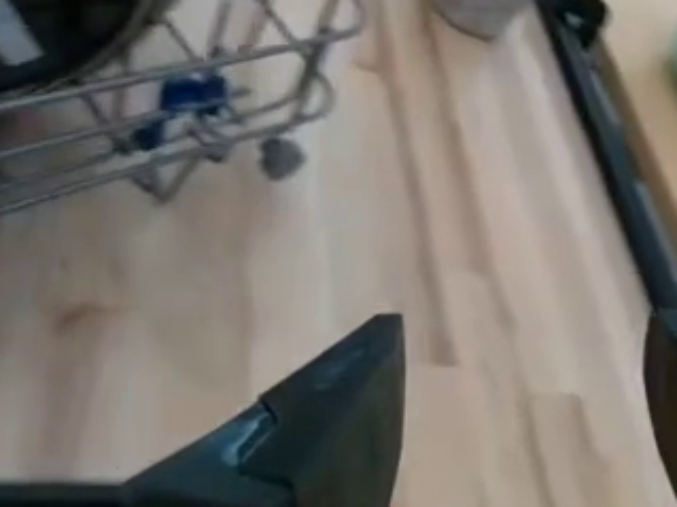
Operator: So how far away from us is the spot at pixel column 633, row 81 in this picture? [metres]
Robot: Roughly 0.708 metres from the viewpoint.
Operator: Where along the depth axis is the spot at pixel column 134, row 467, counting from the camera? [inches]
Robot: That's 12.8 inches.
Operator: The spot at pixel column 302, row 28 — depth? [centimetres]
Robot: About 54.0 centimetres.
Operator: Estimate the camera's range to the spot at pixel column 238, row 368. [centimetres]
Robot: About 36.7 centimetres.
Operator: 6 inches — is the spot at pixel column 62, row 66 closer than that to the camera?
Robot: No
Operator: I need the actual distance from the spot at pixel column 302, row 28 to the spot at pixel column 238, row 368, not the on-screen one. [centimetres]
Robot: Around 29.1 centimetres.
